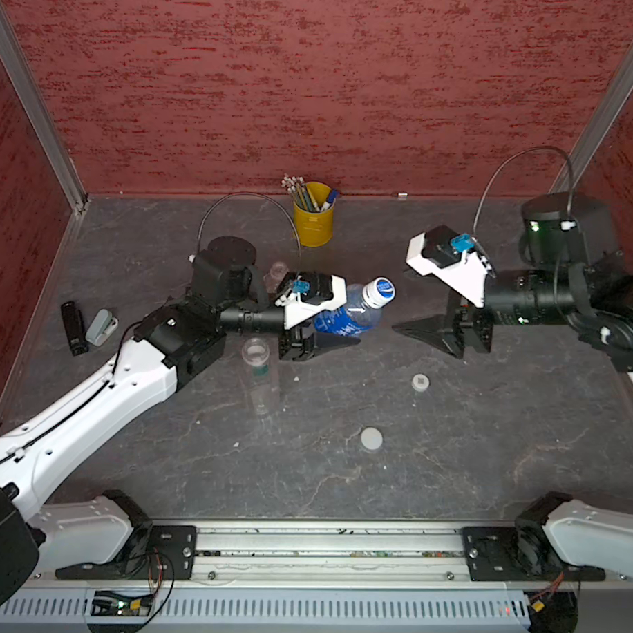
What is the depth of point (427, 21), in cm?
91.8
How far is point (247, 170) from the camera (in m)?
1.201
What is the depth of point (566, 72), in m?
1.010
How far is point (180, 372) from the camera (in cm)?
54.0
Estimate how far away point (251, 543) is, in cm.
77.0
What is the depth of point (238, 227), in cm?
117.7
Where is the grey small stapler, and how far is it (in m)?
(104, 325), 0.970 m
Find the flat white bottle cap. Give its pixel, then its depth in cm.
(372, 438), 86.7 cm
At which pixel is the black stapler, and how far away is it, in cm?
(74, 323), 97.1 cm
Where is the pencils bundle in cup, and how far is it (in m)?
(298, 189), 1.016 m
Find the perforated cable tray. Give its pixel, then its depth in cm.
(303, 609), 71.6 cm
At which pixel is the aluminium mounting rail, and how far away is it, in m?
(203, 554), 0.765 m
